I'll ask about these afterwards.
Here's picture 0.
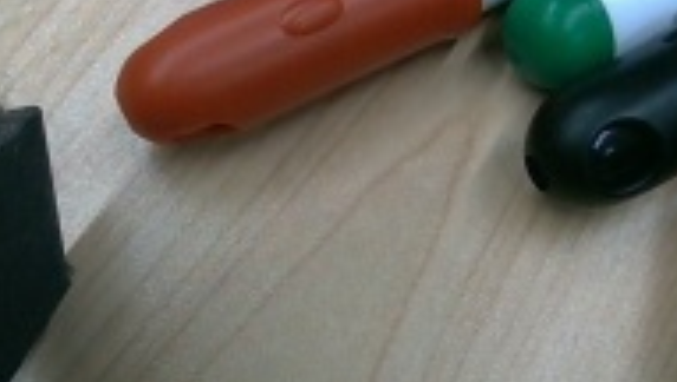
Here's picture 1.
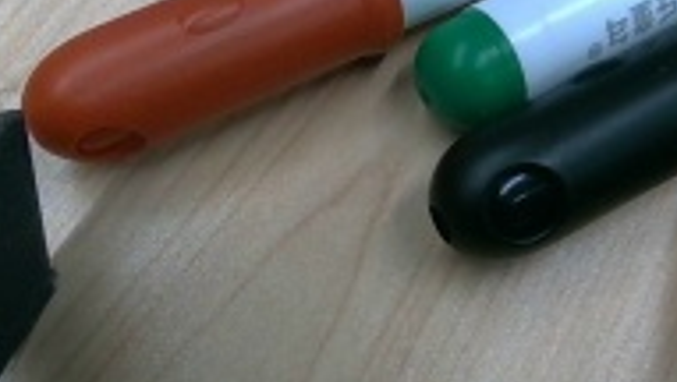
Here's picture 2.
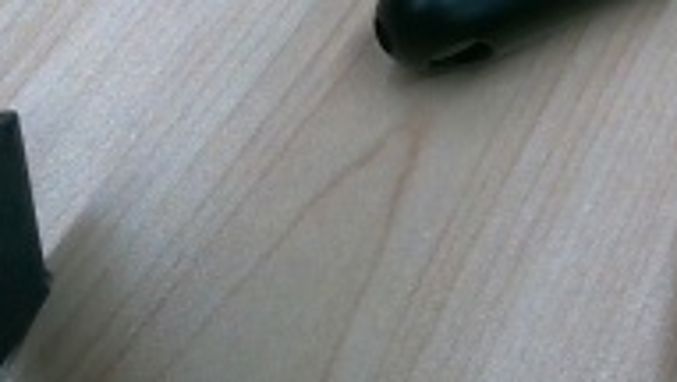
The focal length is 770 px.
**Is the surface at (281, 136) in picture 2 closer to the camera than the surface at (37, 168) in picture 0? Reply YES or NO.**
NO

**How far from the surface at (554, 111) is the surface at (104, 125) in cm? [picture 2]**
6.1

